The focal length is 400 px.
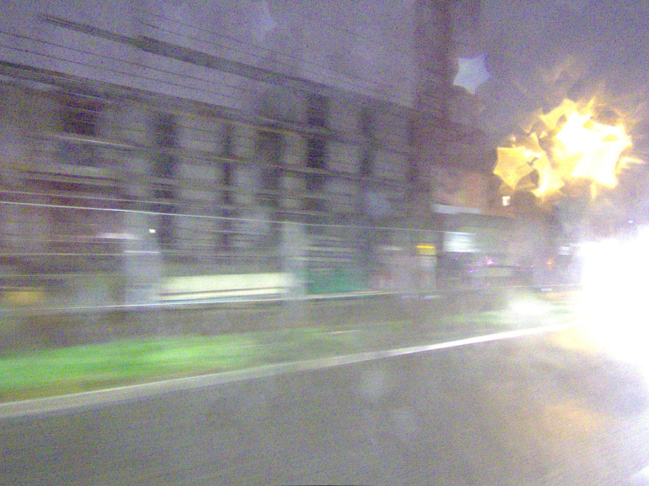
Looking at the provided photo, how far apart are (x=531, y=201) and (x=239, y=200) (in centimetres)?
1866

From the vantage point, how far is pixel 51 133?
47.8 feet

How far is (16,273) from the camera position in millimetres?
14485

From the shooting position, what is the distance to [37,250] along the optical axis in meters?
15.7

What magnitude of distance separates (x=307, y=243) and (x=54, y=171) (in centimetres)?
991

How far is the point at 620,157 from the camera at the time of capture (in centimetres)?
5013

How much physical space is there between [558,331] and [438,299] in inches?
152

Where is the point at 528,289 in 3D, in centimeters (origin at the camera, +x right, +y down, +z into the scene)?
(740, 164, 1440)

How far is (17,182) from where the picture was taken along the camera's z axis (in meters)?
13.6

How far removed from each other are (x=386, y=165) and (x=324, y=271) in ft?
39.5

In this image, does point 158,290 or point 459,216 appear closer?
point 158,290

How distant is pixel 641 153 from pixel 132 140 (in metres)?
60.7

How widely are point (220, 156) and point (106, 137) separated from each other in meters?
4.47

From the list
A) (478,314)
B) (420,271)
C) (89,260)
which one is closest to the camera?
(478,314)

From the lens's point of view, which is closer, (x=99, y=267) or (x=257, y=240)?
(x=99, y=267)

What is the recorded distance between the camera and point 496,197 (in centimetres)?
6261

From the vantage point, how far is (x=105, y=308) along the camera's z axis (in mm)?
7547

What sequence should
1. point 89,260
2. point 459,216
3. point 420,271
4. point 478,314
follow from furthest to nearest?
point 89,260
point 459,216
point 420,271
point 478,314

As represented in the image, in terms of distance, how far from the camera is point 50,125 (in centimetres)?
1407

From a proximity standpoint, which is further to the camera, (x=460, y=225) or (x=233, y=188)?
(x=233, y=188)

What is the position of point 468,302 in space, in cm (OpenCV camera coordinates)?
(391, 156, 1079)

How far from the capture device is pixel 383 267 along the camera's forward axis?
19.3 meters

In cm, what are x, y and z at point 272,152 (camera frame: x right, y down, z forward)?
(-295, -489, 2259)
